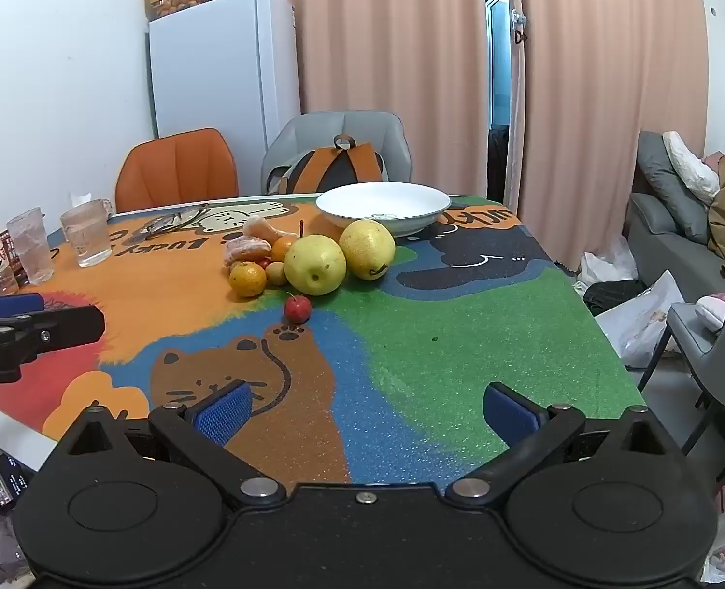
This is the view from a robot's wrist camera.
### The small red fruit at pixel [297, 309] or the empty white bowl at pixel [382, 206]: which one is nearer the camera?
The small red fruit.

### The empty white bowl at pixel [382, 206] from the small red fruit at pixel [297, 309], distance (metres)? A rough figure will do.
Roughly 0.32 metres.

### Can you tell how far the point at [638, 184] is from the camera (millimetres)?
Roughly 1586 millimetres.

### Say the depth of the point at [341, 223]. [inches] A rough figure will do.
Roughly 19 inches.

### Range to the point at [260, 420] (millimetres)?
Roughly 233 millimetres.

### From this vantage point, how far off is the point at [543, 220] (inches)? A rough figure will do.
Roughly 69 inches.

